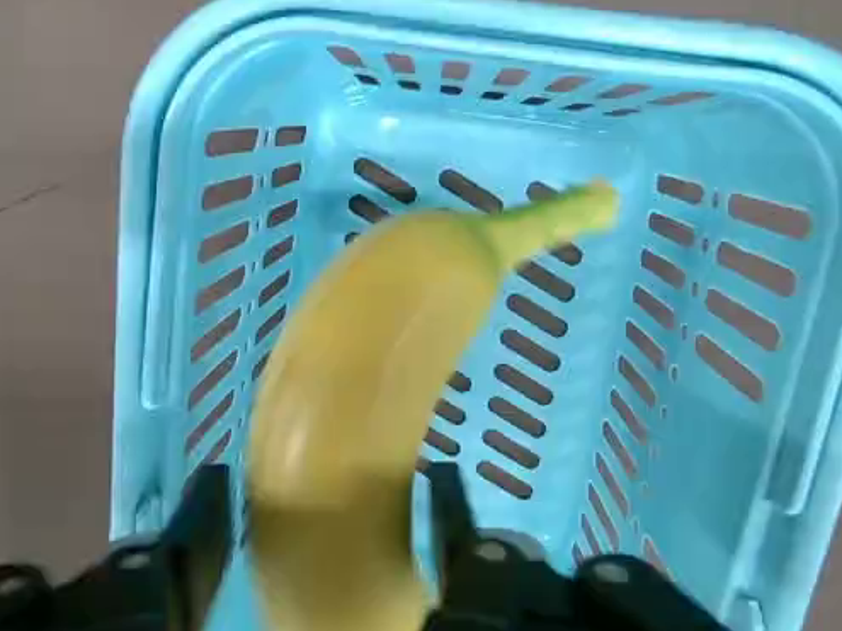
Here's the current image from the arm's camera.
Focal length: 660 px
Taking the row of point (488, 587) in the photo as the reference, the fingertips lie above it.
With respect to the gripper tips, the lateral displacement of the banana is 0.011 m to the right.
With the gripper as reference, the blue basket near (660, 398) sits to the right.
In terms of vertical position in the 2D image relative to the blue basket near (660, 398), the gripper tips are further down.
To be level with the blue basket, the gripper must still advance 0.103 m.
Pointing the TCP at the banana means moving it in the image up.
